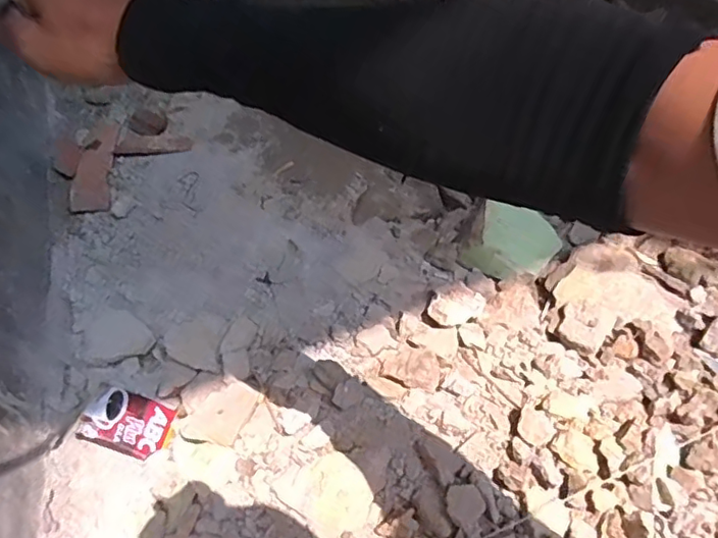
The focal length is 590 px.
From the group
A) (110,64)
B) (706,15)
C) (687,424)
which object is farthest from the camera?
(706,15)

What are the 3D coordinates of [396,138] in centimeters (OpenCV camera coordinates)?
(1.9, -6.5, 29.3)

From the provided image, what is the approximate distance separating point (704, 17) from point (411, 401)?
1.050 metres

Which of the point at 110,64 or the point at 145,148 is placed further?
the point at 145,148

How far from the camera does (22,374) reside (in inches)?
24.89

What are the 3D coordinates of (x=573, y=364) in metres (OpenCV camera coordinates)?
(0.275, 0.122, 0.755)

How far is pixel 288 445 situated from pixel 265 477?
0.042 m

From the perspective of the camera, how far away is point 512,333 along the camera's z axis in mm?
790

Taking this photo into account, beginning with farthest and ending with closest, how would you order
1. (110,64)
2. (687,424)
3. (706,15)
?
(706,15) > (687,424) > (110,64)

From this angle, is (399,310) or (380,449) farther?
(399,310)

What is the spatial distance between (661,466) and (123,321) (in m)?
0.663

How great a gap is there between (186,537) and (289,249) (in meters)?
0.397

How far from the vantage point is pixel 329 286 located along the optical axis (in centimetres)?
82.7

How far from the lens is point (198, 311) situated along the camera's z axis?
794 mm

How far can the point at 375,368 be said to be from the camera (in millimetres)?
756

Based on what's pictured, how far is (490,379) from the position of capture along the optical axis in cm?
73.9

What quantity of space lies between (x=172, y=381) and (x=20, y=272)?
0.728 ft

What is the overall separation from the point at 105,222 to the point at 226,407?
0.377 m

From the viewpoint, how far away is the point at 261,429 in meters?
0.690

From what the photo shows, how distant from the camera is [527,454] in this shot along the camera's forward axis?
2.185ft

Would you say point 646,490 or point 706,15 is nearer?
point 646,490

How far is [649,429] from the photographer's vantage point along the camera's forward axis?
0.673 metres

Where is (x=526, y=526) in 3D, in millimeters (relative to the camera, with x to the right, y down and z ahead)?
(173, 265, 607)
